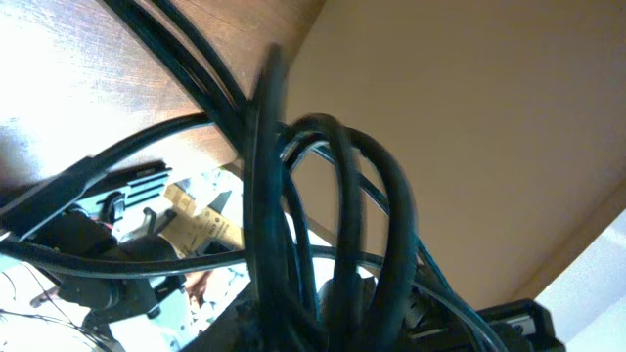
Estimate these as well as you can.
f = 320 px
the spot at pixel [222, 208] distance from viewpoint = 287.7 centimeters.
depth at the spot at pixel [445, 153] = 77.7 centimeters.
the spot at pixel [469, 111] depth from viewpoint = 74.8 centimeters.
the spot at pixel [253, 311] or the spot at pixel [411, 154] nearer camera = The spot at pixel [253, 311].
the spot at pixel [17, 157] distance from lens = 29.3 centimeters.
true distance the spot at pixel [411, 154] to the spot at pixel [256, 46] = 44.9 centimeters.
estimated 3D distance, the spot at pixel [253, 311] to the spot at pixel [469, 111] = 79.9 centimeters.
